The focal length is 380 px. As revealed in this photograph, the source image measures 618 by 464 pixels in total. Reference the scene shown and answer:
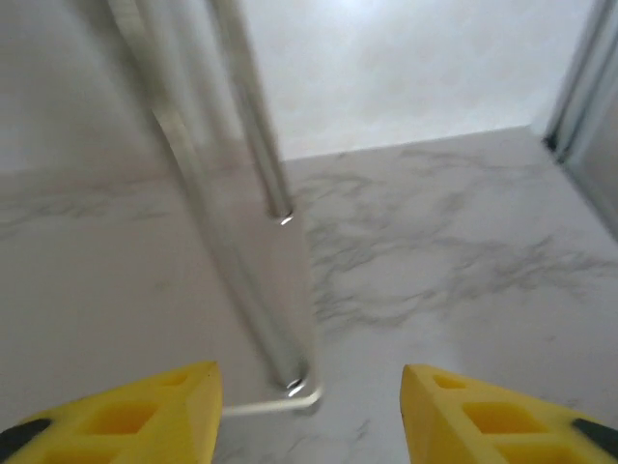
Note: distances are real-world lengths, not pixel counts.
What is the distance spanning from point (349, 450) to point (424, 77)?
39.8 centimetres

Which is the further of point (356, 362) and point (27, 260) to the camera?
point (27, 260)

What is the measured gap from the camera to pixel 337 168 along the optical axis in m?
0.499

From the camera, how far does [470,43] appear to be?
41.8cm

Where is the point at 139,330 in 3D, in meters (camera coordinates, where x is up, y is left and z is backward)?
(-0.076, 0.136, -0.303)

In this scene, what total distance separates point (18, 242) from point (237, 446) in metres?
0.309

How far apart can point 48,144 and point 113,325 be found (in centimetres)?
31.6

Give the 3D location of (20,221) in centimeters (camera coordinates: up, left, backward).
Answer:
(1.8, 39.9, -52.1)

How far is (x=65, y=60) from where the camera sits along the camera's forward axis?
411mm

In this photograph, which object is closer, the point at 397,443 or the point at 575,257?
the point at 397,443

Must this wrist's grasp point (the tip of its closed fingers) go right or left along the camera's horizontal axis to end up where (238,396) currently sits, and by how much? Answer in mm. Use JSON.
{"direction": "left", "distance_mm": 48}

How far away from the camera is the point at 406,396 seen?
0.089 metres

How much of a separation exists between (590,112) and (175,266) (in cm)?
50.2

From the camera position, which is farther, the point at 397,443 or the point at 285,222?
the point at 285,222

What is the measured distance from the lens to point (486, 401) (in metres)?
0.070

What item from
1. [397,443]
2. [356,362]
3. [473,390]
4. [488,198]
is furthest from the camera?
[488,198]

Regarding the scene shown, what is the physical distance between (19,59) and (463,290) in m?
0.522

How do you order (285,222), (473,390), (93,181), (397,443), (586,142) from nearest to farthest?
(473,390) < (397,443) < (285,222) < (586,142) < (93,181)

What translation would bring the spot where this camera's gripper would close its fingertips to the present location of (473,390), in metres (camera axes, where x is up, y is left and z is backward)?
(0.005, -0.032, 0.019)

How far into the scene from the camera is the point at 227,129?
48.5 centimetres

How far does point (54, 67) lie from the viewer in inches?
16.35

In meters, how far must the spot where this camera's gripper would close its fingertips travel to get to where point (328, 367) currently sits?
0.249

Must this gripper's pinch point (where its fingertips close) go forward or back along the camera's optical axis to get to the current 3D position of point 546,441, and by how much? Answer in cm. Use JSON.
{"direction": "back", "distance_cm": 3.5}

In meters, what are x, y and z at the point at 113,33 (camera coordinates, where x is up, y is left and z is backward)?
(0.049, 0.048, -0.092)

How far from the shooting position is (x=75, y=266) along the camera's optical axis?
1.179 ft

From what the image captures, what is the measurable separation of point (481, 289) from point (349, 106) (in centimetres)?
26.4

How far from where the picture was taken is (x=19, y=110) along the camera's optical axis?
1.483 ft
